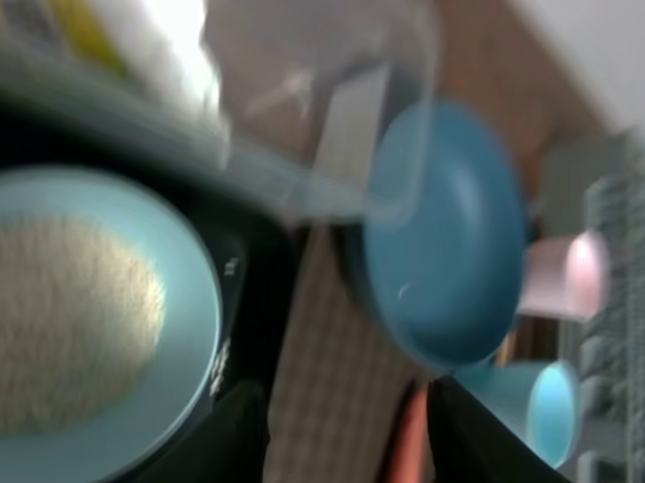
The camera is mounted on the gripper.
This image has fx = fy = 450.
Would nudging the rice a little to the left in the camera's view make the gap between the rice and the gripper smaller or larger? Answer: Larger.
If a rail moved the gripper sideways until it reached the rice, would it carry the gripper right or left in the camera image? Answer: Left.
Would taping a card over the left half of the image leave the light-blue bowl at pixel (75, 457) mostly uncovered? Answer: No.
